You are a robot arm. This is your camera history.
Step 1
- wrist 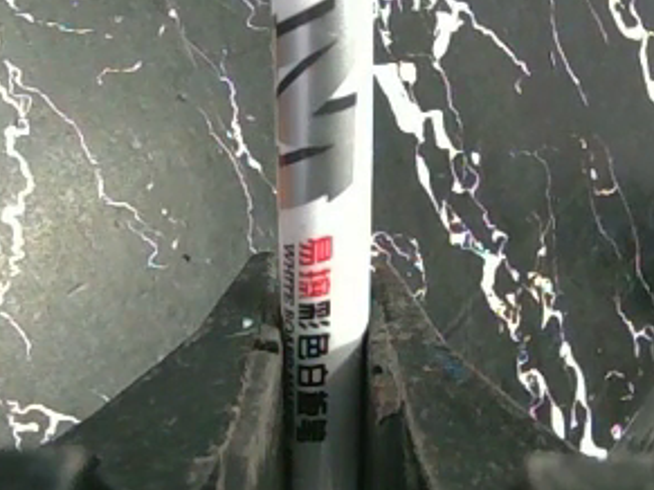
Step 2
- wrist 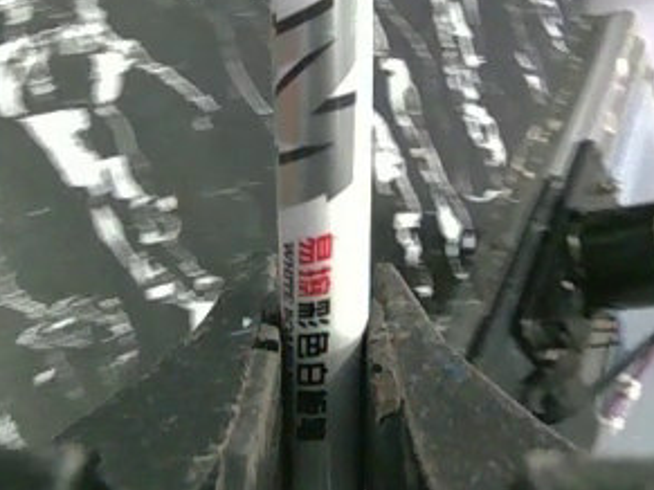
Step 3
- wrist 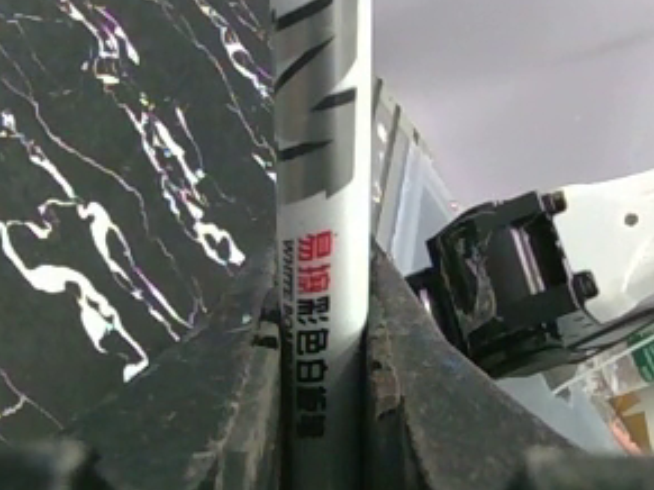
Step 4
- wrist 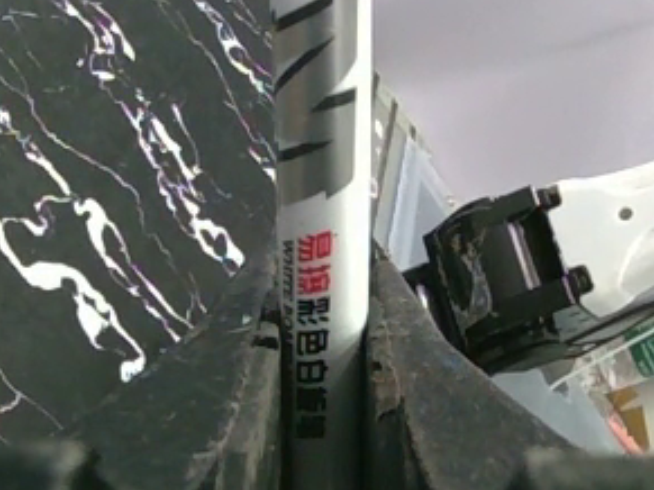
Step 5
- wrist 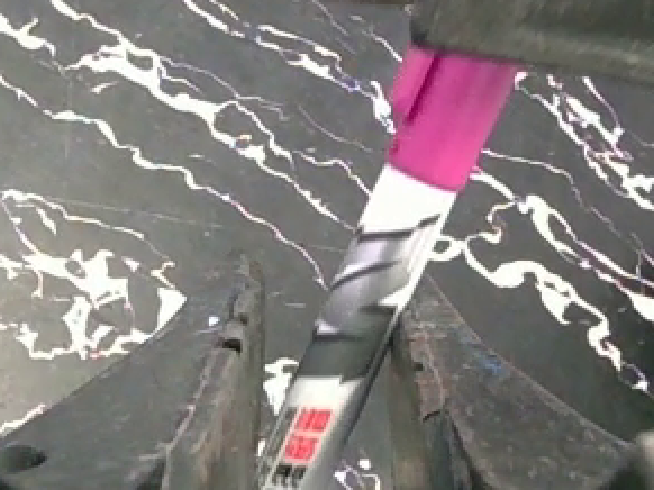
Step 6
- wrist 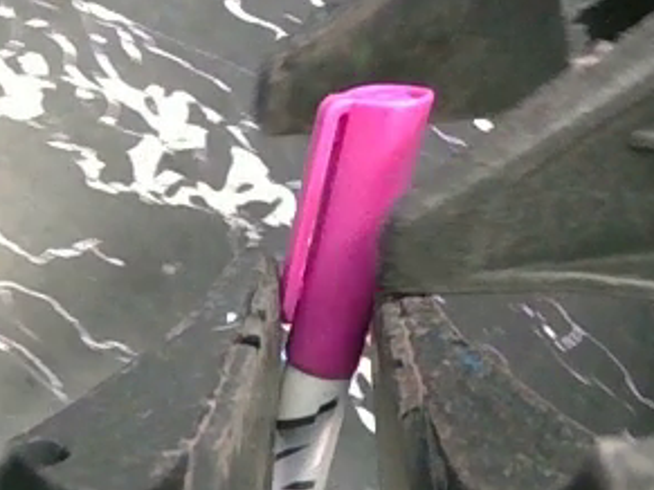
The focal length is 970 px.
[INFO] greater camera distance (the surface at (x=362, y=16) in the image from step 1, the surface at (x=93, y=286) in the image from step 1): the surface at (x=93, y=286) in the image from step 1
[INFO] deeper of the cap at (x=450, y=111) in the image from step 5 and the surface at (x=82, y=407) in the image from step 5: the cap at (x=450, y=111) in the image from step 5
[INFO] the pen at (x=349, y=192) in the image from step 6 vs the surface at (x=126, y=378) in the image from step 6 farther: the pen at (x=349, y=192) in the image from step 6
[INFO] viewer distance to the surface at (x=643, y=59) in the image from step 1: 403 millimeters
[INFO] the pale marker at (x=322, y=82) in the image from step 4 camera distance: 93 millimeters
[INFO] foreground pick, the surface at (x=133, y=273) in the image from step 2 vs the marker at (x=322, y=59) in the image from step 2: the marker at (x=322, y=59) in the image from step 2
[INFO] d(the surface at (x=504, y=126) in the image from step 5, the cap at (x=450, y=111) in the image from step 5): 415 millimeters
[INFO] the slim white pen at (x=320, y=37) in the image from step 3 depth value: 93 millimeters
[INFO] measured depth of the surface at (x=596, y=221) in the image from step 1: 385 millimeters
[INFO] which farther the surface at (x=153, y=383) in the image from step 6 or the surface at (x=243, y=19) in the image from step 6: the surface at (x=243, y=19) in the image from step 6
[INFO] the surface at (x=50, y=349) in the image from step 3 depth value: 378 millimeters
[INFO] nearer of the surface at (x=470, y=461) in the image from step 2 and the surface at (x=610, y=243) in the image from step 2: the surface at (x=470, y=461) in the image from step 2
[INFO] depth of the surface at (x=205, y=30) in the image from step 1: 254 millimeters
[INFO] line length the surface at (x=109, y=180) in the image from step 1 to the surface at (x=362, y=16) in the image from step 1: 156 millimeters
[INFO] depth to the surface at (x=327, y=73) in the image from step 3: 95 millimeters
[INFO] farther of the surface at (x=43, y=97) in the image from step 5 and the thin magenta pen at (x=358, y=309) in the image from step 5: the surface at (x=43, y=97) in the image from step 5
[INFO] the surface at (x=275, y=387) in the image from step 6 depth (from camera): 119 millimeters
